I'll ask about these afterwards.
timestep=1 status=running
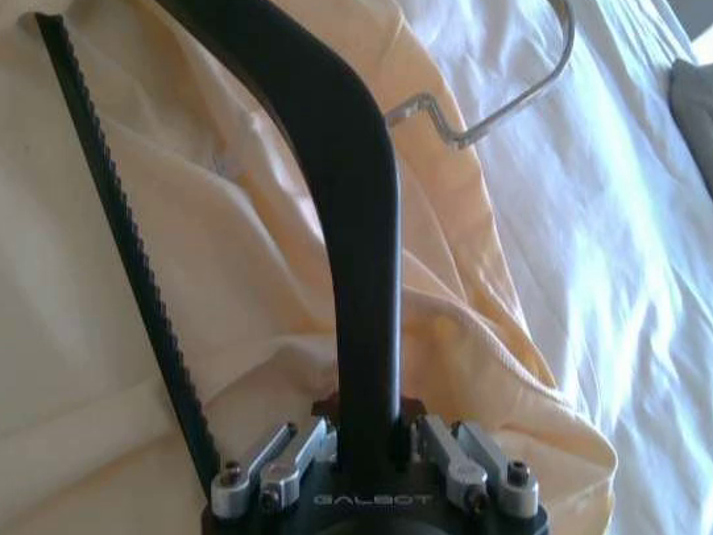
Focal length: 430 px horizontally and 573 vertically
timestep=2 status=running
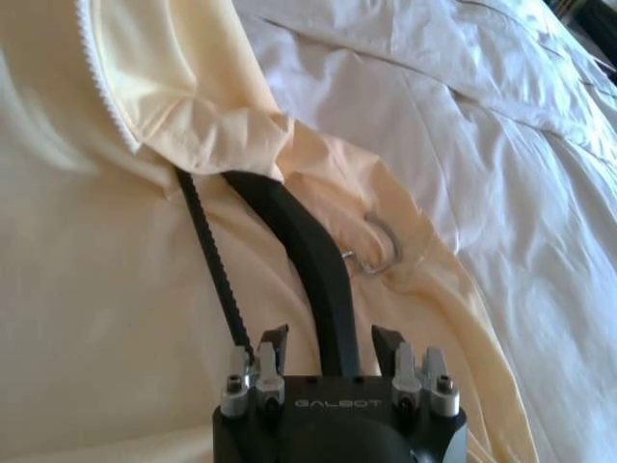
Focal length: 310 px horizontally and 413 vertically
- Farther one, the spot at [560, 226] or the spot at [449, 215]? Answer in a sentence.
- Measured from the camera, the farther of the spot at [560, 226] and the spot at [449, 215] is the spot at [560, 226].
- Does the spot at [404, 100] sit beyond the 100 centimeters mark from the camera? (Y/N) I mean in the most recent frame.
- N
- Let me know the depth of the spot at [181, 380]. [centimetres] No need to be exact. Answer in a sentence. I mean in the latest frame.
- From the lens, the spot at [181, 380] is about 20 centimeters away.
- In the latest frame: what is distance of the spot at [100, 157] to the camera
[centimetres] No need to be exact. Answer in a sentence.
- The depth of the spot at [100, 157] is 23 centimeters.
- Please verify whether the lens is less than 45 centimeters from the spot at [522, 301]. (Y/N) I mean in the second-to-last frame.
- Y
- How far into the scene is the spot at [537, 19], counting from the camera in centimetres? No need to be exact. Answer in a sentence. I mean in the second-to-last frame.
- The distance from the camera to the spot at [537, 19] is 53 centimeters.
